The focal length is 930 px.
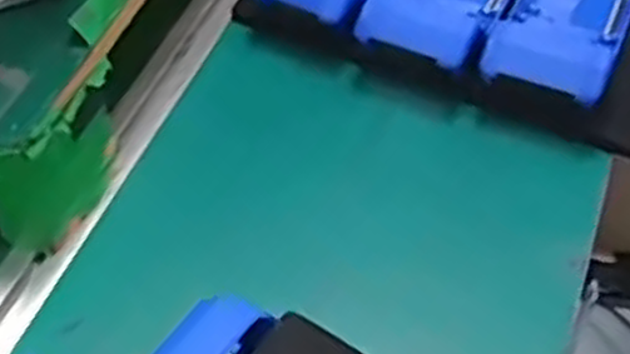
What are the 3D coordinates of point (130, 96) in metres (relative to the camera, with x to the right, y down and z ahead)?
(-0.143, -0.062, 0.712)

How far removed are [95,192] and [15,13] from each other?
5.08 inches

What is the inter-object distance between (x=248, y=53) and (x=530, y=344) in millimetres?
308

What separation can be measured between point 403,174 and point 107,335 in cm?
24.8

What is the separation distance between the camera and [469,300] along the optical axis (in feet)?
2.385

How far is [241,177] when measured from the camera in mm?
715

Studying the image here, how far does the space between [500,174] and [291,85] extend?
0.543ft

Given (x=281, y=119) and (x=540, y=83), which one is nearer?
(x=540, y=83)

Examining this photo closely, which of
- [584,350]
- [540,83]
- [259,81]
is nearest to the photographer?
[540,83]

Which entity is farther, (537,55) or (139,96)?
(139,96)

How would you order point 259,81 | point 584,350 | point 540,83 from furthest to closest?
1. point 584,350
2. point 259,81
3. point 540,83

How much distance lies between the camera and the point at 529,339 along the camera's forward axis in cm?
72.4

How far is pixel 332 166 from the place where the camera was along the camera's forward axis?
0.711 meters

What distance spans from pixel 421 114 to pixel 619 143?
0.135 m

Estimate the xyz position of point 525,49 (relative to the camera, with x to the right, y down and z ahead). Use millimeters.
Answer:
(140, -86, 632)

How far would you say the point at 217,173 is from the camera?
70.6 cm

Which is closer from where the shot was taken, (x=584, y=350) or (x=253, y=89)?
(x=253, y=89)

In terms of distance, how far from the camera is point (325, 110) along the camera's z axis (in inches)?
27.36

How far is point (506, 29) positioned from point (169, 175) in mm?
263

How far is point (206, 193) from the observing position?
0.704 meters

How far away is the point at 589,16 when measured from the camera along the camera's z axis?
72.2cm

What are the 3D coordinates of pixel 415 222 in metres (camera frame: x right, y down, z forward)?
(0.076, 0.034, 0.718)

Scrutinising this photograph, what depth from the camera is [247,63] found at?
0.702 metres
